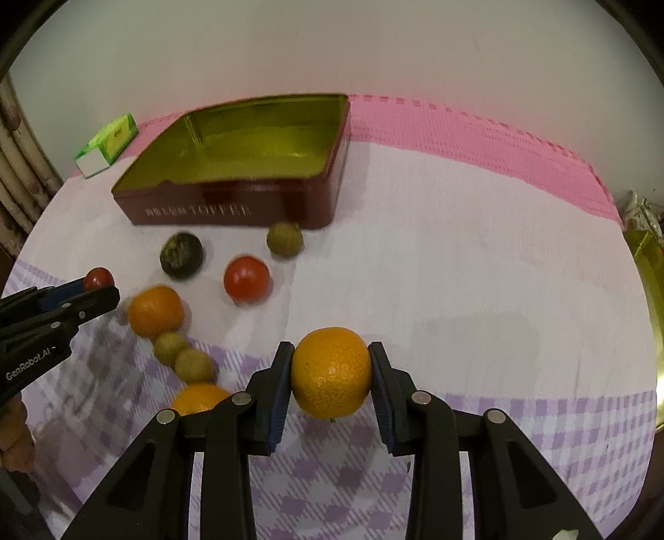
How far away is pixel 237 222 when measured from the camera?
204mm

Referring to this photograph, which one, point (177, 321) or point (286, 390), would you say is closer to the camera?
point (286, 390)

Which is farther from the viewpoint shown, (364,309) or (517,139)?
(517,139)

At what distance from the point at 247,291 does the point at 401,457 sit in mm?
137

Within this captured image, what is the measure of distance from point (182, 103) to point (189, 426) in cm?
58.2

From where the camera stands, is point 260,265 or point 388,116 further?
point 388,116

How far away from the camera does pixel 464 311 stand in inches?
6.27

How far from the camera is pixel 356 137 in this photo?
0.915ft

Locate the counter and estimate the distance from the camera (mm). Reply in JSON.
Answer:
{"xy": [457, 270], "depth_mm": 177}

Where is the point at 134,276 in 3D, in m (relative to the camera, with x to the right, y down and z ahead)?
(-0.182, 0.004, 0.188)

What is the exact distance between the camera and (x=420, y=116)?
1.009ft

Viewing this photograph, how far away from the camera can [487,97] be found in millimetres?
290

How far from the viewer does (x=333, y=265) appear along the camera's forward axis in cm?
18.3

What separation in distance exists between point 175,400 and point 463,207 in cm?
26.3

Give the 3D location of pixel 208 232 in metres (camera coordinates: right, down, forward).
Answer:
(-0.109, -0.034, 0.209)

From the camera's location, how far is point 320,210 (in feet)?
0.616

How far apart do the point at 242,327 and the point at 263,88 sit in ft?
1.379

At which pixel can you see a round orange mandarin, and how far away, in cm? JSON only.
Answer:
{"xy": [331, 373], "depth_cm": 9.4}

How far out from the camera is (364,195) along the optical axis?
22.1 centimetres
